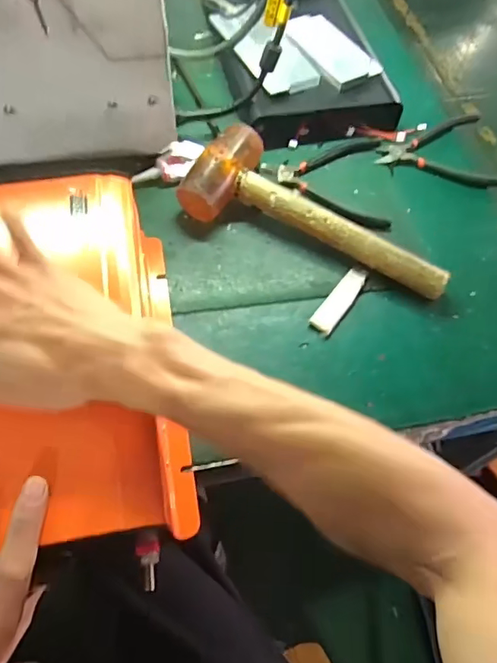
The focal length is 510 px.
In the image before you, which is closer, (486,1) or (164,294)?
(164,294)

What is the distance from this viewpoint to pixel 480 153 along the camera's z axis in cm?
166.0

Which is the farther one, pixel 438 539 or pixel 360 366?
pixel 360 366

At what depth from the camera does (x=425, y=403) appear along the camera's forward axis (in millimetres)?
445

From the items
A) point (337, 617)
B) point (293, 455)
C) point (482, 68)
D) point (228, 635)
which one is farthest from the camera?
point (482, 68)

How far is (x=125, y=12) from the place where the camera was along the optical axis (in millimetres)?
435

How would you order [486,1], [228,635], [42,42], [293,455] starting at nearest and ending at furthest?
[293,455], [42,42], [228,635], [486,1]

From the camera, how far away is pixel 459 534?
278mm

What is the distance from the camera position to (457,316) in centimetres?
49.1

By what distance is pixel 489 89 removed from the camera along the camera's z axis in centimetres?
182.8

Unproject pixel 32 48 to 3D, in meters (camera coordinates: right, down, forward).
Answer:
(-0.195, -0.255, 0.460)

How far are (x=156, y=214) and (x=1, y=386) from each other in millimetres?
288

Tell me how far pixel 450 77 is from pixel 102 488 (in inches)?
83.25

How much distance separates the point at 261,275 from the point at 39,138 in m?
0.268

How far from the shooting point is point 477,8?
90.53 inches

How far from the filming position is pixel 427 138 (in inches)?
24.07

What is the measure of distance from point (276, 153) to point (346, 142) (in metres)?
0.083

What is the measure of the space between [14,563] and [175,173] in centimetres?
40.5

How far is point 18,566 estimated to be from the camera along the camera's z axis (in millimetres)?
285

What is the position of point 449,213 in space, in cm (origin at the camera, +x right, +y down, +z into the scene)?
(22.4, -13.1, 56.9)

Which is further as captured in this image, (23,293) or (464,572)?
(23,293)

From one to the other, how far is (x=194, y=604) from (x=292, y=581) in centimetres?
50.3

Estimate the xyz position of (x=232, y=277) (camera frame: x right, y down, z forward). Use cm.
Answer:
(-1.6, -5.3, 50.7)
